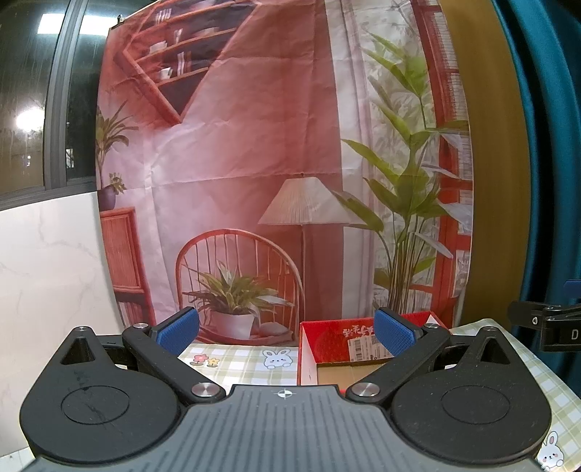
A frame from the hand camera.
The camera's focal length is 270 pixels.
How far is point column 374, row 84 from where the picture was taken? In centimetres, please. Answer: 59.7 cm
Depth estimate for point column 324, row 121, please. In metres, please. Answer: 0.635 m
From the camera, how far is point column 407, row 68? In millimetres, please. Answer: 568 mm
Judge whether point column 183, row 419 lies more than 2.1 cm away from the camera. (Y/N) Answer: Y
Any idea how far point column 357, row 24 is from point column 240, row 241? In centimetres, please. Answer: 72.9 cm
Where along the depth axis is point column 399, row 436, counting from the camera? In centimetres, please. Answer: 4.2 cm
